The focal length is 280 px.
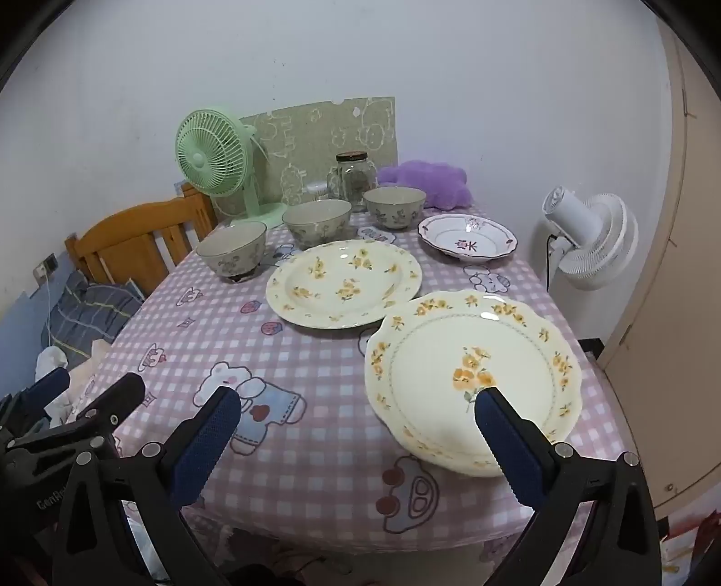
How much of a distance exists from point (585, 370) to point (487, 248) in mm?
280

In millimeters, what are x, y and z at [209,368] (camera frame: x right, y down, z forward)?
(-183, 89, 296)

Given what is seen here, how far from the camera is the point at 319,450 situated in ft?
0.696

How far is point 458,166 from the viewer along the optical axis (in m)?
0.667

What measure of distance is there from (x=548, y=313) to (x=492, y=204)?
19.82 inches

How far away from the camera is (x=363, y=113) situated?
604 millimetres

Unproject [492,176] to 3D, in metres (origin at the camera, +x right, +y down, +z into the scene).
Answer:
(0.365, -0.329, 0.672)

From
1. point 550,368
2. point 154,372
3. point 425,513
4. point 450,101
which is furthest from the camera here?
point 450,101

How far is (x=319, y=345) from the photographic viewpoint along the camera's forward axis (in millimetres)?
317

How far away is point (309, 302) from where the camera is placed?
0.367 meters

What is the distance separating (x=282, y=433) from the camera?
0.228 meters

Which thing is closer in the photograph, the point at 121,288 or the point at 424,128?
the point at 424,128

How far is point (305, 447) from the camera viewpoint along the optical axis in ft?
0.709

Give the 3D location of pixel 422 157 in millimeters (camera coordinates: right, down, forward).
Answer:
(161, -357, 664)

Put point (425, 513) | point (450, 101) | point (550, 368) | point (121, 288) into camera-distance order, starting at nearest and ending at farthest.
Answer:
point (425, 513)
point (550, 368)
point (450, 101)
point (121, 288)

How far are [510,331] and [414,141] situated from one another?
56.3cm

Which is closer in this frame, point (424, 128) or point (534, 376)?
point (534, 376)

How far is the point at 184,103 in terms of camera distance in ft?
1.811

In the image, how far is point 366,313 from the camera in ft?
0.992

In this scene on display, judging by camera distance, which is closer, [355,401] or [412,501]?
[412,501]

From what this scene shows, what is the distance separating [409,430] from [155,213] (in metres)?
0.978

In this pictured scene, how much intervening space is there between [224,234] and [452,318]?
1.356ft

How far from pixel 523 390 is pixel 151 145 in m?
1.074
